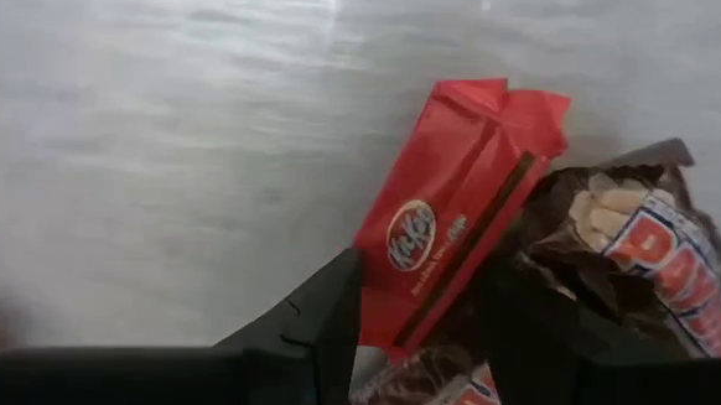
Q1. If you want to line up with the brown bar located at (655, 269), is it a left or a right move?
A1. right

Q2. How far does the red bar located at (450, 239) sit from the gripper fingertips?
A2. 1.5 cm

